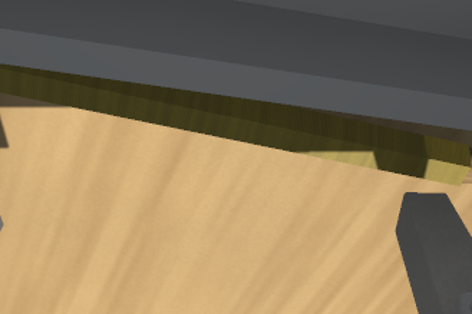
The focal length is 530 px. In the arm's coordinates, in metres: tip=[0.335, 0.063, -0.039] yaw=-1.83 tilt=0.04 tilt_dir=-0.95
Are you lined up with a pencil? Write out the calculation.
Pencil: at (213, 116)
Where the gripper would land: (204, 156)
Gap right in the picture ≈ 0.003 m
Gap up in the picture ≈ 0.017 m
Picture right, in the arm's axes = (cos(yaw), sin(yaw)) = (cos(-1.83), sin(-1.83)) = (-0.256, -0.967)
Picture up, in the arm's axes = (-sin(yaw), cos(yaw)) = (0.967, -0.256)
Move = gap right × picture right + gap up × picture up = 0.003 × (-0.256, -0.967) + 0.017 × (0.967, -0.256) = (0.016, -0.007) m
New position = tip + move = (0.335, 0.063) + (0.016, -0.007) = (0.351, 0.056) m
Distance to move = √(0.016² + (-0.007)²) = 0.017 m
Lined up (within 0.02 m)? 0.017 < 0.02, so yes
